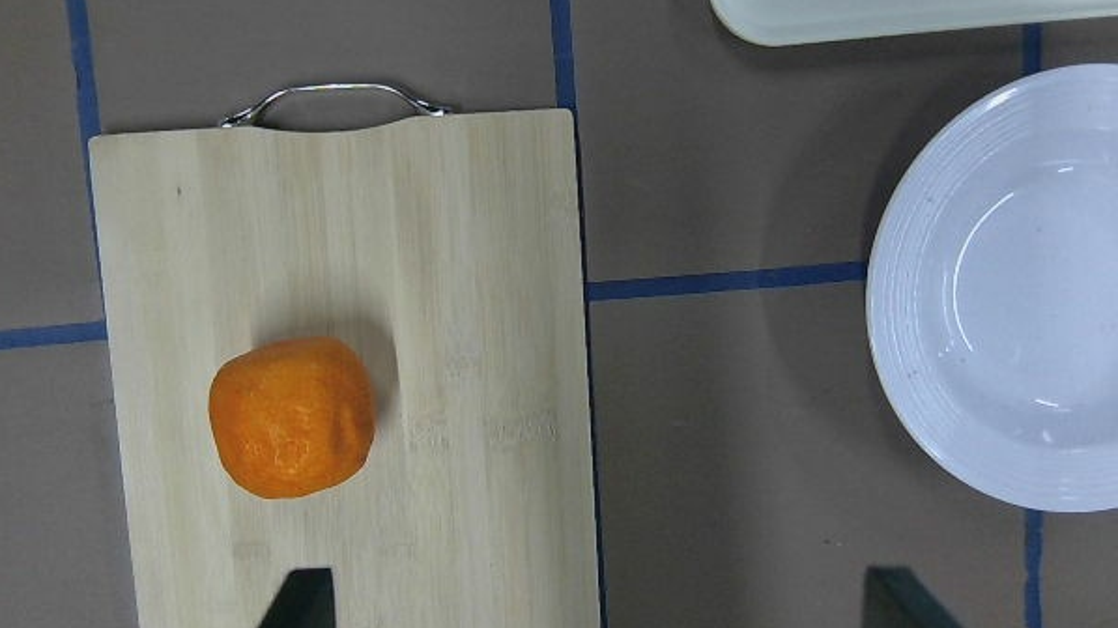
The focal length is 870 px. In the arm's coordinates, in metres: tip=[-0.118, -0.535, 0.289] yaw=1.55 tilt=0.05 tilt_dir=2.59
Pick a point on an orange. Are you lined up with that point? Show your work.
Orange: at (294, 417)
Going straight down, the gripper lands at: (538, 353)
Error right in the picture ~ -0.110 m
Error up in the picture ~ -0.015 m
Picture right, in the arm's axes = (cos(yaw), sin(yaw)) = (cos(1.55), sin(1.55)) = (0.021, 1.000)
Picture up, in the arm's axes = (-sin(yaw), cos(yaw)) = (-1.000, 0.021)
Move = error right * picture right + error up * picture up = -0.110 * (0.021, 1.000) + (-0.015) * (-1.000, 0.021) = (0.013, -0.110) m
Target = tip + move = (-0.118, -0.535) + (0.013, -0.110) = (-0.105, -0.645) m
Length of the move = sqrt(0.013**2 + (-0.110)**2) = 0.111 m
Lined up (within 0.02 m)? 0.111 >= 0.02, so no
